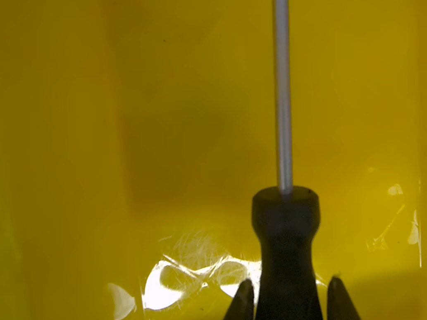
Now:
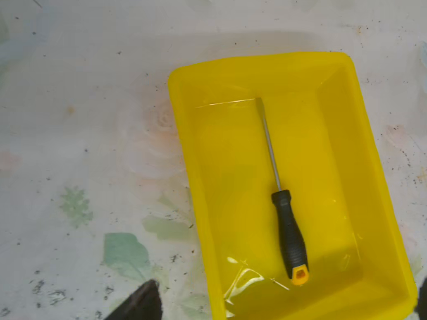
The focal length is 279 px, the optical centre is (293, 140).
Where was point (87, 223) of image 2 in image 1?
out of view
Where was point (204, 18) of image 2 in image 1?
out of view
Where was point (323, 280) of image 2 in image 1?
hidden
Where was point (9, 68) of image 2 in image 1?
out of view
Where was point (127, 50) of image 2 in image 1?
out of view
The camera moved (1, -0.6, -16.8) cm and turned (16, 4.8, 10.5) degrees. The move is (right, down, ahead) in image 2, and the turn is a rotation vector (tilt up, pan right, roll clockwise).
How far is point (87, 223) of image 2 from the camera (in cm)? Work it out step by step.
In image 1: out of view, so can't triangulate
Depth ≈ 24.9 cm
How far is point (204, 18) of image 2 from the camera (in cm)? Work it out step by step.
In image 1: out of view, so can't triangulate
Depth ≈ 33.0 cm
